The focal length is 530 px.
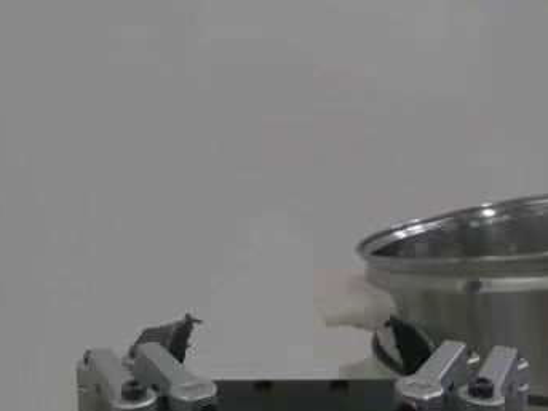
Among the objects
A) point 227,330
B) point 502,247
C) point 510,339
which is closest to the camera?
point 510,339

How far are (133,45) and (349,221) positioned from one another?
29.8 cm

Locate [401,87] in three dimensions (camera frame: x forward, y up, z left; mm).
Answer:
(605, 134, -145)

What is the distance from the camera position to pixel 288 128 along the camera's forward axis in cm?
57.5

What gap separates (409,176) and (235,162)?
0.680 feet

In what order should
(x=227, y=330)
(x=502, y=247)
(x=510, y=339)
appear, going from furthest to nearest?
(x=227, y=330)
(x=502, y=247)
(x=510, y=339)

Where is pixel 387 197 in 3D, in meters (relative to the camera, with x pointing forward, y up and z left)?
(0.612, 0.009, -0.130)

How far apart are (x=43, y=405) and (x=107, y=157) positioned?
26.9 centimetres

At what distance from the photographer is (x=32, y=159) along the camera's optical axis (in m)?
0.522

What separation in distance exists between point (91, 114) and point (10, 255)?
16.5cm

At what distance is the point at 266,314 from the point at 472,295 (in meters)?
0.346

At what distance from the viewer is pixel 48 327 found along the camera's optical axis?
538 millimetres

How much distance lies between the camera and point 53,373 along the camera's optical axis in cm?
54.3

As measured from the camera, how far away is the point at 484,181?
64.9 cm

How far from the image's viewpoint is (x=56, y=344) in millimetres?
541

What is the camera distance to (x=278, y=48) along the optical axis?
56.5 cm

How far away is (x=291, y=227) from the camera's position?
0.584 metres

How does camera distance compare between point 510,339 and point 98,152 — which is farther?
point 98,152

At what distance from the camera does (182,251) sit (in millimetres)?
560

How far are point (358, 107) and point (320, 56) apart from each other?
0.070 m

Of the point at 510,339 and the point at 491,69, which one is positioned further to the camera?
the point at 491,69

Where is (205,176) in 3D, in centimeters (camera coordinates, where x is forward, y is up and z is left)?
(55.9, 3.0, 7.3)
